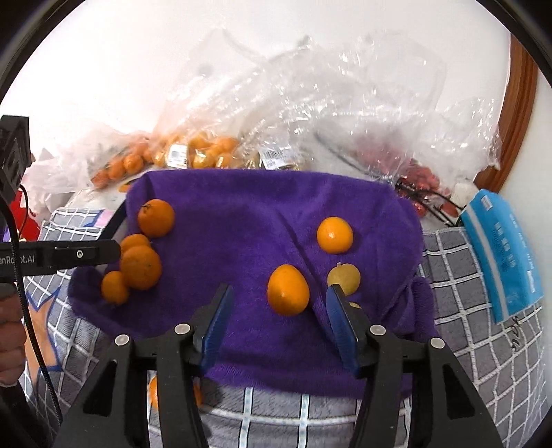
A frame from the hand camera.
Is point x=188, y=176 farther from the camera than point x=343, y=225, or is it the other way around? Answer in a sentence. Point x=188, y=176 is the farther one.
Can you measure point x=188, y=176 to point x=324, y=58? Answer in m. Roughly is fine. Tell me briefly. 0.22 meters
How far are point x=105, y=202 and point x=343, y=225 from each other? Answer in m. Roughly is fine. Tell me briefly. Approximately 0.37 meters.
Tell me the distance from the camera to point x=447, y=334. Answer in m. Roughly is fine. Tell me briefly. 0.14 meters or so.
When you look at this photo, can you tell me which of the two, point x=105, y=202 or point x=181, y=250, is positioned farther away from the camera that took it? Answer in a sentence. That's point x=105, y=202.
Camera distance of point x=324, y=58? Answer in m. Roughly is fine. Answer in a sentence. Its depth is about 0.17 meters.
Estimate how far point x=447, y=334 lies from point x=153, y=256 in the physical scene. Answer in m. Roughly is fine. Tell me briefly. Around 0.29 meters, point to point.
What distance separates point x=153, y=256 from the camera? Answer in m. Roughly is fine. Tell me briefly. Approximately 0.17 meters.
